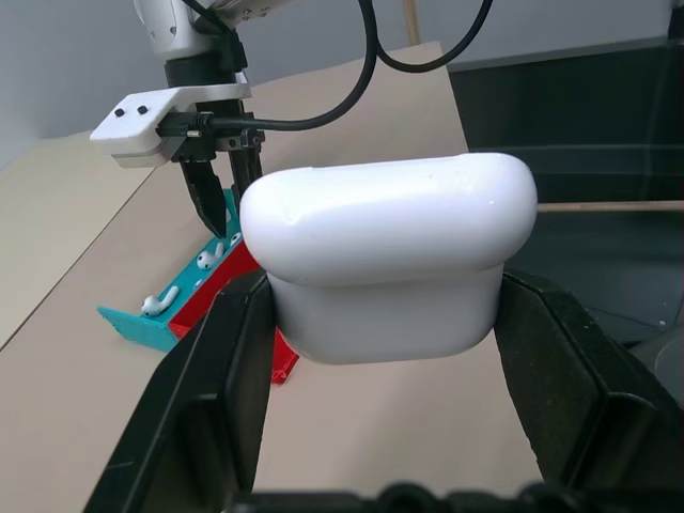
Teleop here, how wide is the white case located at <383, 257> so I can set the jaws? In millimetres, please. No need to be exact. The white case located at <383, 257>: about 44 millimetres.
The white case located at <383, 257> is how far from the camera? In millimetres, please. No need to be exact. I'd say 72 millimetres.
